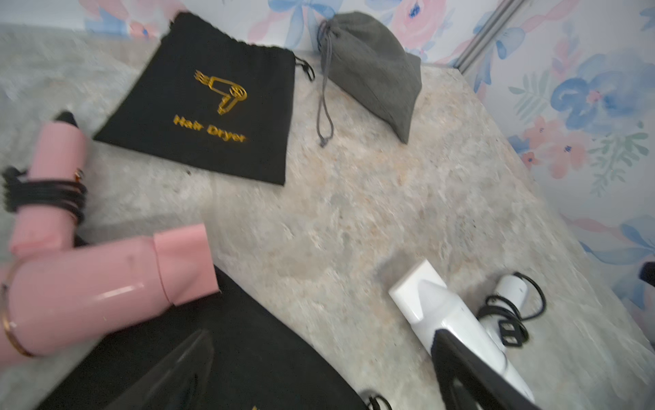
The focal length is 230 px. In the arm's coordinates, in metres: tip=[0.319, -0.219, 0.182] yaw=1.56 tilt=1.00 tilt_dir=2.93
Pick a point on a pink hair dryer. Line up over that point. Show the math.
Pink hair dryer: at (73, 295)
Going straight down, the gripper lands at: (274, 341)
Offset right in the picture ~ -0.146 m
Offset up in the picture ~ 0.025 m
Picture right, in the arm's axes = (cos(yaw), sin(yaw)) = (cos(1.56), sin(1.56)) = (0.011, 1.000)
Picture up, in the arm's axes = (-sin(yaw), cos(yaw)) = (-1.000, 0.011)
Move = offset right * picture right + offset up * picture up = -0.146 * (0.011, 1.000) + 0.025 * (-1.000, 0.011) = (-0.027, -0.146) m
Target = tip + move = (0.319, -0.219) + (-0.027, -0.146) = (0.292, -0.365) m
Length of the move = sqrt((-0.027)**2 + (-0.146)**2) = 0.148 m
Lined up before moving (within 0.02 m)? 0.148 >= 0.02, so no
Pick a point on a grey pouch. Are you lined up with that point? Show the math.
Grey pouch: at (367, 63)
Going straight down, the gripper lands at: (274, 341)
Offset right in the picture ~ 0.102 m
Offset up in the picture ~ 0.366 m
Picture right, in the arm's axes = (cos(yaw), sin(yaw)) = (cos(1.56), sin(1.56)) = (0.011, 1.000)
Picture up, in the arm's axes = (-sin(yaw), cos(yaw)) = (-1.000, 0.011)
Move = offset right * picture right + offset up * picture up = 0.102 * (0.011, 1.000) + 0.366 * (-1.000, 0.011) = (-0.365, 0.106) m
Target = tip + move = (0.319, -0.219) + (-0.365, 0.106) = (-0.046, -0.113) m
Length of the move = sqrt((-0.365)**2 + 0.106**2) = 0.380 m
Lined up (within 0.02 m)? 0.380 >= 0.02, so no
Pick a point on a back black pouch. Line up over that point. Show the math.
Back black pouch: at (203, 113)
Going straight down, the gripper lands at: (274, 341)
Offset right in the picture ~ -0.124 m
Offset up in the picture ~ 0.258 m
Picture right, in the arm's axes = (cos(yaw), sin(yaw)) = (cos(1.56), sin(1.56)) = (0.011, 1.000)
Picture up, in the arm's axes = (-sin(yaw), cos(yaw)) = (-1.000, 0.011)
Move = offset right * picture right + offset up * picture up = -0.124 * (0.011, 1.000) + 0.258 * (-1.000, 0.011) = (-0.259, -0.121) m
Target = tip + move = (0.319, -0.219) + (-0.259, -0.121) = (0.060, -0.340) m
Length of the move = sqrt((-0.259)**2 + (-0.121)**2) = 0.286 m
Lined up before moving (within 0.02 m)? 0.286 >= 0.02, so no
